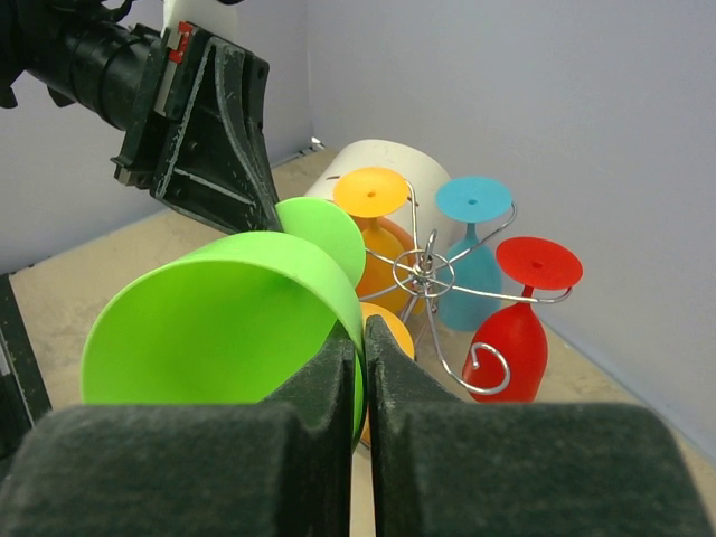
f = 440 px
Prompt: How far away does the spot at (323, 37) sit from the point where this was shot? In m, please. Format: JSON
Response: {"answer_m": 0.891}

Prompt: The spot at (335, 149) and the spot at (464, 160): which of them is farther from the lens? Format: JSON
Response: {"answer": "spot at (335, 149)"}

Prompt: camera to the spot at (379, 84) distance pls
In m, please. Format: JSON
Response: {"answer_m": 0.832}

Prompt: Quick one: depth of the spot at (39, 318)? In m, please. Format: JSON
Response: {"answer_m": 0.731}

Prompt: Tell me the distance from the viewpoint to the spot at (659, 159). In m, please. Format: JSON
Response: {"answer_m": 0.514}

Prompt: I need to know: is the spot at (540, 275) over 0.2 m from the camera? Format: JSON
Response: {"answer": true}

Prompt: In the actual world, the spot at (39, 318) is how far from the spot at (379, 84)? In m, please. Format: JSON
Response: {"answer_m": 0.729}

